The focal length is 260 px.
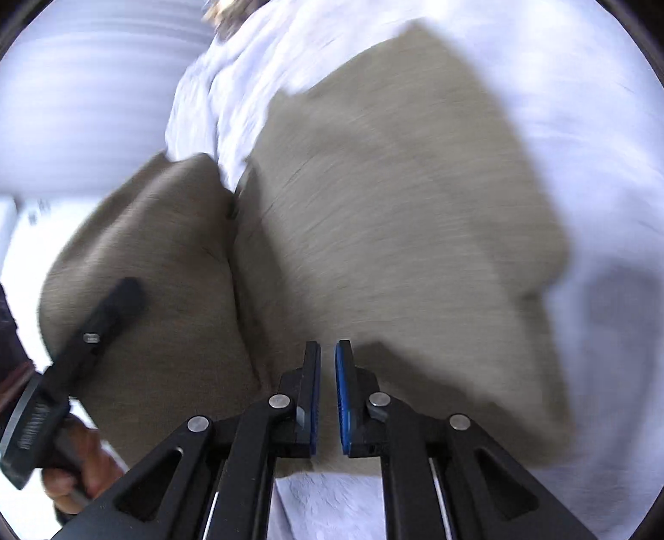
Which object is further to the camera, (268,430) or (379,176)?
(379,176)

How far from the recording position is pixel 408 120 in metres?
0.133

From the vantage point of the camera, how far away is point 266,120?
0.248m

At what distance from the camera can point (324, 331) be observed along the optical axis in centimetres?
15.1

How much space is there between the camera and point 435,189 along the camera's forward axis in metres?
0.124

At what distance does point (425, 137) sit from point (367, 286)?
0.300ft

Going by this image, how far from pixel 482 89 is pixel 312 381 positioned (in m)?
0.167

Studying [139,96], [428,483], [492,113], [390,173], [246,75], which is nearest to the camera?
[428,483]

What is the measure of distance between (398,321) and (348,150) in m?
0.116

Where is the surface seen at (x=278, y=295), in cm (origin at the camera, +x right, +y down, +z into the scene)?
(-3.7, 1.8, 17.9)

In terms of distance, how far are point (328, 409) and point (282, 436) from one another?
0.334ft

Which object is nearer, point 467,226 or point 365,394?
point 365,394

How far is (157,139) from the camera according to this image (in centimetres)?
127.5

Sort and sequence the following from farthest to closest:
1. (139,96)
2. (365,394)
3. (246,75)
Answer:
(139,96) → (246,75) → (365,394)

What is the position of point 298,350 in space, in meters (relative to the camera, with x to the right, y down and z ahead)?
(-0.022, 0.053, 0.164)

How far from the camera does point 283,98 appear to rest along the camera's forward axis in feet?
0.735

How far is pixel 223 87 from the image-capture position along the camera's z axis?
404mm

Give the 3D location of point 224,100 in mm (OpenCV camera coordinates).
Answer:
(-207, -337, 402)

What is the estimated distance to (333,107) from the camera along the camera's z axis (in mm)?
177

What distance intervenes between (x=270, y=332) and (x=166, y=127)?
173.6 centimetres

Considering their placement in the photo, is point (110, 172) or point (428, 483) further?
point (110, 172)

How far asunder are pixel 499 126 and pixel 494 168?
0.026 m

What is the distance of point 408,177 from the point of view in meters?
0.135
